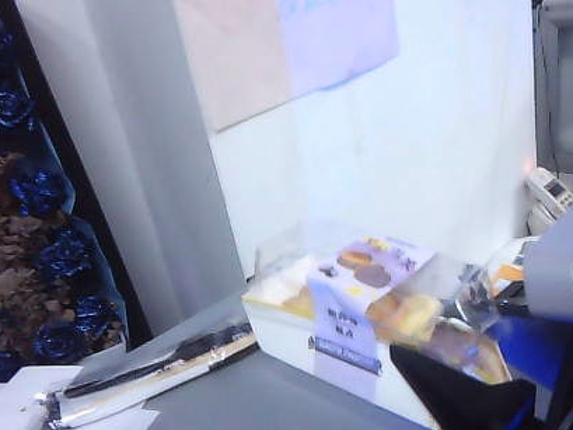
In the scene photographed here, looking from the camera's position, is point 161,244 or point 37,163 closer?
point 37,163

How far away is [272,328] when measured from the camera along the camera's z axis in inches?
13.76

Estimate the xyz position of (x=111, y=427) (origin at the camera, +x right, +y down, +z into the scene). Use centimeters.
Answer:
(-11.2, 13.7, 41.5)

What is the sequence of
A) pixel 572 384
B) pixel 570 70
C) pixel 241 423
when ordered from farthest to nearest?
pixel 570 70, pixel 241 423, pixel 572 384

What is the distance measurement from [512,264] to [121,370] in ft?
2.266

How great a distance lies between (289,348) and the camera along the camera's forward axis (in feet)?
1.146

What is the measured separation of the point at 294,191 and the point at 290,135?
0.209 ft

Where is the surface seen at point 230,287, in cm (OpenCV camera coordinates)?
(-6.4, 8.4, 73.1)

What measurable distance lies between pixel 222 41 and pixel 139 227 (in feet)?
0.965

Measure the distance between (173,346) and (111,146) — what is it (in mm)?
365

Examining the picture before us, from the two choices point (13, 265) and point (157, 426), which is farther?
point (13, 265)

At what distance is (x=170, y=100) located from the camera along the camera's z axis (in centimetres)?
66.3

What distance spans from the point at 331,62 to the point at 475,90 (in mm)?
289

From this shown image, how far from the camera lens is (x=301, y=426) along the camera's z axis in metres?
0.385

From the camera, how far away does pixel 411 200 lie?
2.812 feet

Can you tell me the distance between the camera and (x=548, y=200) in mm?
993

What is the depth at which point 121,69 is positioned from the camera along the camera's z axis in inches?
28.35

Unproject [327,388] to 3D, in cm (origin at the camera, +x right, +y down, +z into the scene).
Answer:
(2.7, 11.4, 41.3)

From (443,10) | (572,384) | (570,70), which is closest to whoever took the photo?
(572,384)

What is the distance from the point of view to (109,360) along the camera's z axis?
49.2 cm

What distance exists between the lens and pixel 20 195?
2.051 ft

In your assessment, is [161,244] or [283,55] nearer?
[283,55]

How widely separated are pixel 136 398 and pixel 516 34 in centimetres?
77.9
